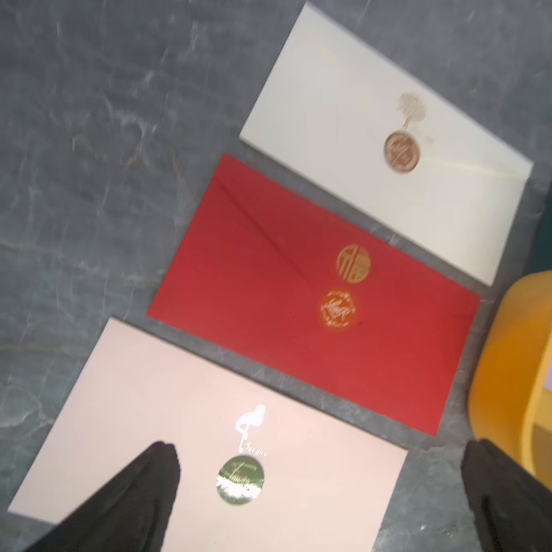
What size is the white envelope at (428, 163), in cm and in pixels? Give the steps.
True span ≈ 21.9 cm
Edges: (272, 70), (514, 214)
Span in pixels = √((514 − 272)² + (214 − 70)²) = 282 px
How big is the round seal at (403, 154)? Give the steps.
True span ≈ 3.0 cm
Edges: (389, 135), (414, 168)
Span in pixels = √((414 − 389)² + (168 − 135)²) = 41 px
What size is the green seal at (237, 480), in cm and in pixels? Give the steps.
True span ≈ 3.0 cm
Edges: (217, 480), (264, 480)
Span in pixels = 264 − 217 = 47 px
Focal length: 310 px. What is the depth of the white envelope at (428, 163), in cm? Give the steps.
Distance = focal length × true span ÷ span in pixels = 310 × 21.9 ÷ 282 = 24.1 cm
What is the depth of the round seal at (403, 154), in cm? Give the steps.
Distance = focal length × true span ÷ span in pixels = 310 × 3.0 ÷ 41 = 22.7 cm
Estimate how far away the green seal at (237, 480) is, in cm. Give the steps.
Distance = focal length × true span ÷ span in pixels = 310 × 3.0 ÷ 47 = 19.8 cm
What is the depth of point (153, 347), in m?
0.193
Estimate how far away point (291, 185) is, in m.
0.217
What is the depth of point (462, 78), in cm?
25.4
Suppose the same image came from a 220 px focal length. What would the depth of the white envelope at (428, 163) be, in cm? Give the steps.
Distance = focal length × true span ÷ span in pixels = 220 × 21.9 ÷ 282 = 17.1 cm
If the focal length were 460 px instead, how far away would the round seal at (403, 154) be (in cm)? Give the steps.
Distance = focal length × true span ÷ span in pixels = 460 × 3.0 ÷ 41 = 33.7 cm
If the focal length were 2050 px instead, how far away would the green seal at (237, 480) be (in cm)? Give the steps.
Distance = focal length × true span ÷ span in pixels = 2050 × 3.0 ÷ 47 = 130.9 cm
